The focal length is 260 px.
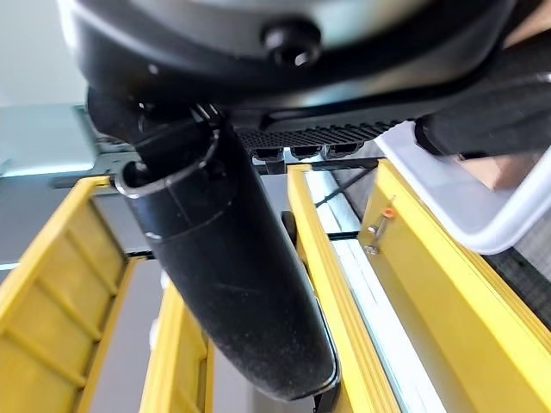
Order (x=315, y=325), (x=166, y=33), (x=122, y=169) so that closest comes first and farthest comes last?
(x=166, y=33) → (x=122, y=169) → (x=315, y=325)

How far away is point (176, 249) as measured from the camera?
0.062 metres

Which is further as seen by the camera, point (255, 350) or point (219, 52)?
point (255, 350)

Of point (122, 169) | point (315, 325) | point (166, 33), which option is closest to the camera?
point (166, 33)

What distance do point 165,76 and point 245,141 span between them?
3.8 cm

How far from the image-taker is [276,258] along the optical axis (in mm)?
69

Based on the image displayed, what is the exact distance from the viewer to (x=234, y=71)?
0.046 metres

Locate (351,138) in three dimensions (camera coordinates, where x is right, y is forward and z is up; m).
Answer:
(0.024, 0.082, 0.025)

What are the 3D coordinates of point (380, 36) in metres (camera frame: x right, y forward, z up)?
(0.017, 0.042, 0.029)

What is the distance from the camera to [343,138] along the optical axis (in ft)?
0.274

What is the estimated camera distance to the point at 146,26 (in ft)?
0.133

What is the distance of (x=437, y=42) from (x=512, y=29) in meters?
0.021

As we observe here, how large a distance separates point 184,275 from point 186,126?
1.42 inches

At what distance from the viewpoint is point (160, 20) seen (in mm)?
40

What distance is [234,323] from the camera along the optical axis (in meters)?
0.072

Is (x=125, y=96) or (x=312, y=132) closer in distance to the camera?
(x=125, y=96)

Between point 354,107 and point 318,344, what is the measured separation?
0.073 metres

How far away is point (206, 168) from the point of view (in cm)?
5.5

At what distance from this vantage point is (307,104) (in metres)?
0.053

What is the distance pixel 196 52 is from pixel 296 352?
0.083m

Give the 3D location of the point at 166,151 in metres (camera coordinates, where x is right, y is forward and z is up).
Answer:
(-0.024, 0.056, 0.014)
